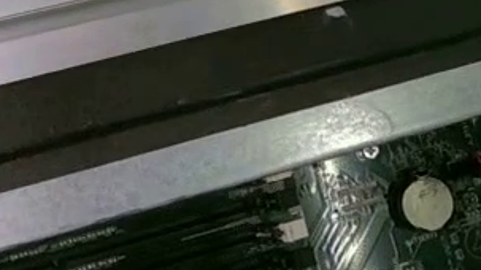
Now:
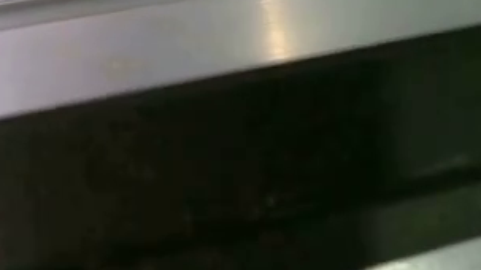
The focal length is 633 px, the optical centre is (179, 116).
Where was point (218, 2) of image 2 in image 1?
[187, 5]
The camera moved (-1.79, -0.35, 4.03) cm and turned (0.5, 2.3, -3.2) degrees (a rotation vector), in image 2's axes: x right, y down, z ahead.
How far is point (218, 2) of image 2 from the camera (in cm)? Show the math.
Match in image 1: (187, 5)
Lens distortion: small
With the camera's turn undone = (187, 5) rotated by (-0.5, -2.3, 3.2) degrees = (168, 11)
Disparity in x = 168 - 218 = -50 px
Pixels from centre = 168 - 179 = -11 px
Depth = (focal length × move right - pixels from centre × move ahead) / disparity = (633 × (-1.79) - (-11) × 4.03) / (-50) = (-1133.07 - (-44.33)) / (-50) = -1088.74 / (-50) = 21.8 cm
